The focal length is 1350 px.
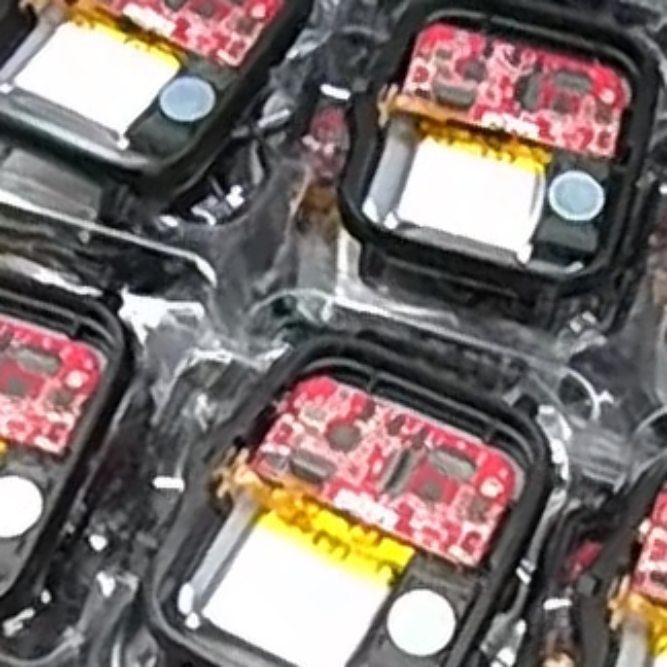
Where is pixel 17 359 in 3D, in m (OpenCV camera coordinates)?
(-0.039, 0.003, 0.171)

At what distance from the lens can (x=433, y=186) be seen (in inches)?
7.08

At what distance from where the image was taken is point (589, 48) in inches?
7.40

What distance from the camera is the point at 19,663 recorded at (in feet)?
0.51

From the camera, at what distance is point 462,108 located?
18.4cm

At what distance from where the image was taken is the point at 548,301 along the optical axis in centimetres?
17.2

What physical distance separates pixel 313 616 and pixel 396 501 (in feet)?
0.05

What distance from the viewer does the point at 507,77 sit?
7.31 inches

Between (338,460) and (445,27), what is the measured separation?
0.212 ft

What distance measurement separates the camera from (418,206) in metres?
0.18

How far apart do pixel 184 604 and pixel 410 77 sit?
0.08 m

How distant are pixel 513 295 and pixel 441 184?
19 mm

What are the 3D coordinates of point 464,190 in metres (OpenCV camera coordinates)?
(0.017, -0.019, 0.179)

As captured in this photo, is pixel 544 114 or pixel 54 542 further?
pixel 544 114

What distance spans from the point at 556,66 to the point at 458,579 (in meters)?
0.07

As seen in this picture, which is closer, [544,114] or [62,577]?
[62,577]

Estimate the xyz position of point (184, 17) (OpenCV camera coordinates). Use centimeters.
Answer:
(-2.1, -4.4, 18.6)

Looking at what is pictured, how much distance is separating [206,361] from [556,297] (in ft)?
0.15

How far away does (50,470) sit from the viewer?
16.4 centimetres

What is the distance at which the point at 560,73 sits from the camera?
0.19 metres
